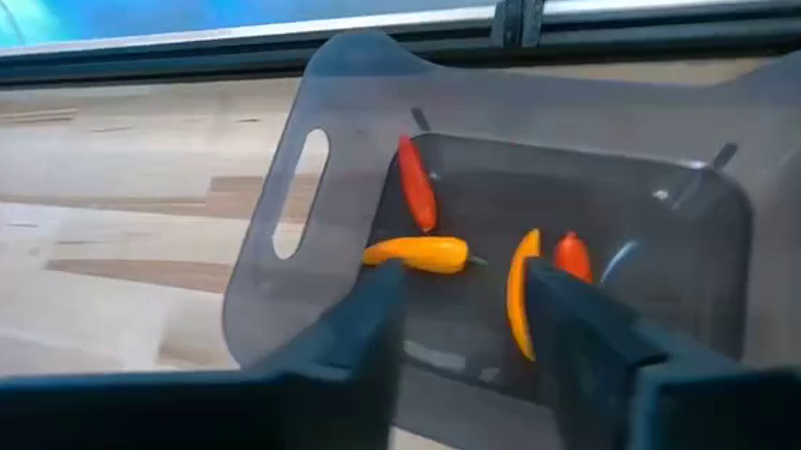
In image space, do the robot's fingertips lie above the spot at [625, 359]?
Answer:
Yes.
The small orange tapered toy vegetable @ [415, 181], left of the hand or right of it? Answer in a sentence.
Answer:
The answer is left.
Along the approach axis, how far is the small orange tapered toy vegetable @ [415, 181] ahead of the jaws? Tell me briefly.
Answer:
Approximately 5.3 inches.
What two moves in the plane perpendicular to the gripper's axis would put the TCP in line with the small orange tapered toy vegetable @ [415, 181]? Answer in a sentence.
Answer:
You'd move 0.7 inches to the left and 0.8 inches down.
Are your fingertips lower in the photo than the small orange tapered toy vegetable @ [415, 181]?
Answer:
Yes.
